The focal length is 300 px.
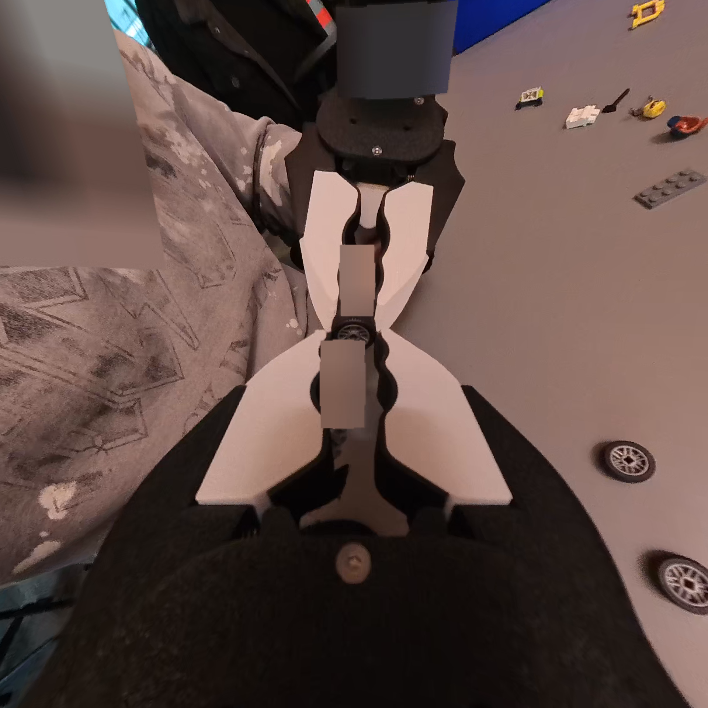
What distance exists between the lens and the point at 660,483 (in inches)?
5.99

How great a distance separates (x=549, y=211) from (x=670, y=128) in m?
0.09

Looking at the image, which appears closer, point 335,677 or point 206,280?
point 335,677

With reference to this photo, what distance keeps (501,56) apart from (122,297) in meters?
0.51

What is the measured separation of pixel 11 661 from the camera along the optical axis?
1242 millimetres

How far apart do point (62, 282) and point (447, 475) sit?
0.809 ft

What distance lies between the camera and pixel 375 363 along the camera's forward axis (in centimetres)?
12.3

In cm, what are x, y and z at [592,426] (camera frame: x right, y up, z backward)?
(14.1, -4.3, -17.6)

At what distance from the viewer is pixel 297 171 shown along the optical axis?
16.6cm

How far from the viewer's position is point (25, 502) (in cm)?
17.0

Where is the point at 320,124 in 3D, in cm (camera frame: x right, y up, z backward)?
(-1.9, 12.8, -16.6)

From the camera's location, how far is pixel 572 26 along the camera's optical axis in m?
0.33

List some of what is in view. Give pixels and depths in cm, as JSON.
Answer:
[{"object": "grey studded plate", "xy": [668, 188], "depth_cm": 20.6}]

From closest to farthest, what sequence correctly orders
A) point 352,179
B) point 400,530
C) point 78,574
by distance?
point 352,179, point 400,530, point 78,574

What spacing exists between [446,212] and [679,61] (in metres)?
0.29

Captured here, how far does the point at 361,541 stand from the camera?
0.172 feet

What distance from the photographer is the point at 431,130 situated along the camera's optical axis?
167 mm

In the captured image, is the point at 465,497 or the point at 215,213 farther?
the point at 215,213
